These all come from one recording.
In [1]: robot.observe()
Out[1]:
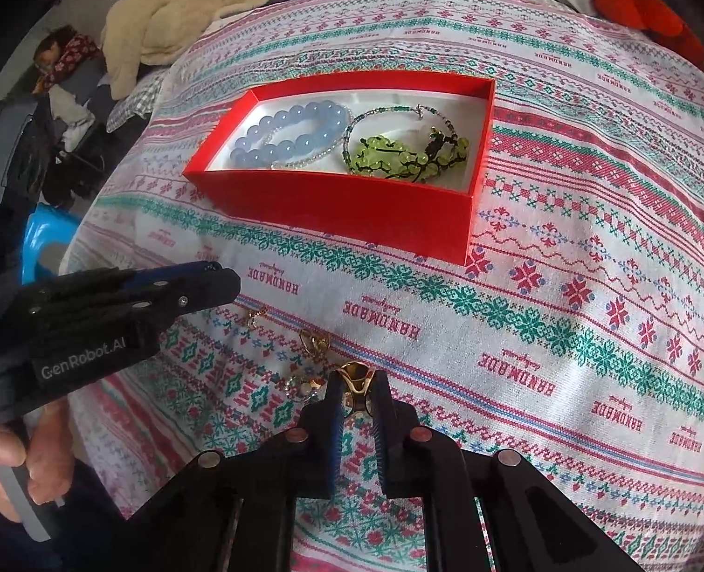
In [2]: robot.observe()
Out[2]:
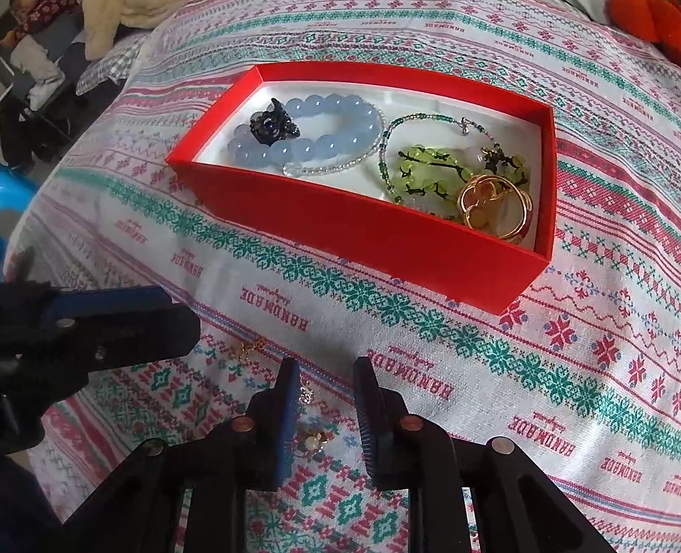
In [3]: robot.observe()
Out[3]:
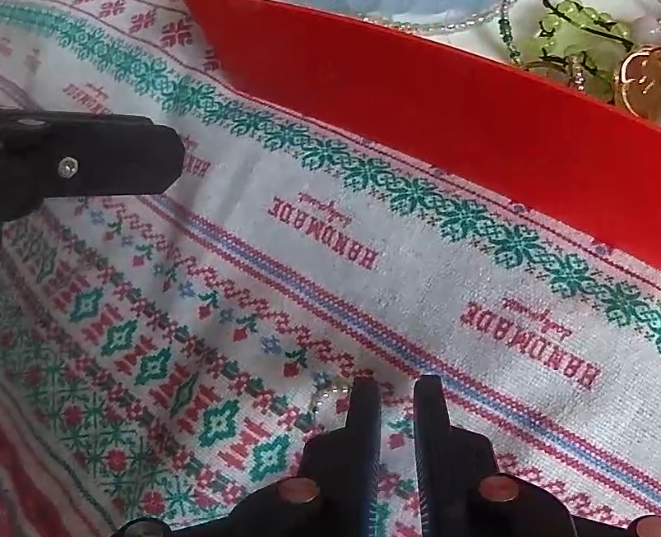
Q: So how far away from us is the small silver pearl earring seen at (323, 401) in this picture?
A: approximately 14.1 cm
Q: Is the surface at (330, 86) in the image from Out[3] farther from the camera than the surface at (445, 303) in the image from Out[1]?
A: yes
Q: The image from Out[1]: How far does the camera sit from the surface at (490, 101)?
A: approximately 10.4 cm
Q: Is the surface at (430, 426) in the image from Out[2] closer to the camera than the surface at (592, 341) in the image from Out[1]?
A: yes
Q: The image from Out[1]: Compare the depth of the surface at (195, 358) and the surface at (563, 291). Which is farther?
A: the surface at (195, 358)
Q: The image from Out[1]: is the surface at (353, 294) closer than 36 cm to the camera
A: yes
